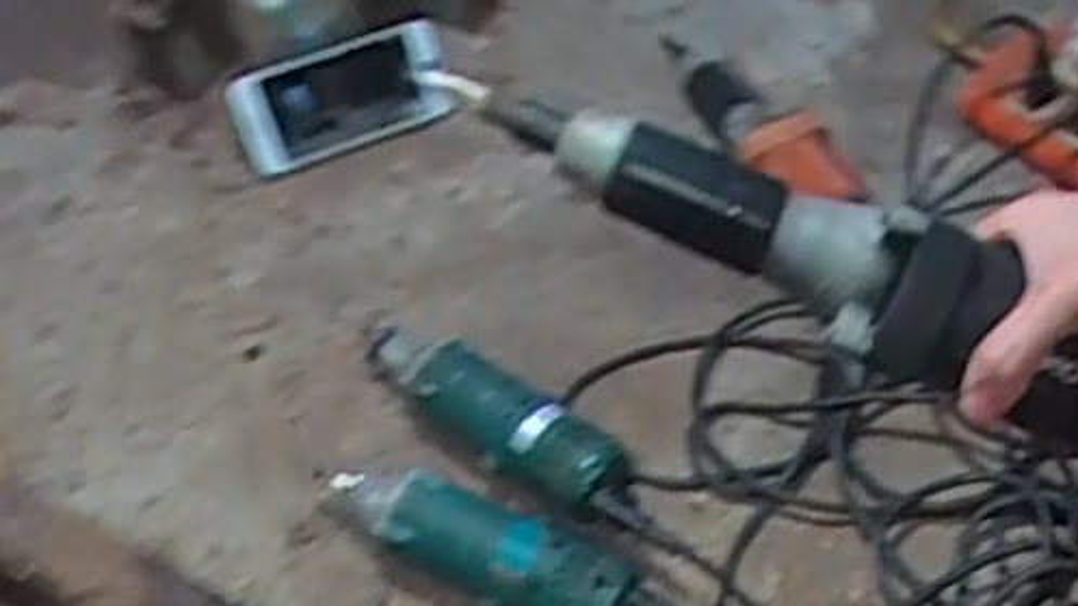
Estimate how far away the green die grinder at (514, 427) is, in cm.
81.0
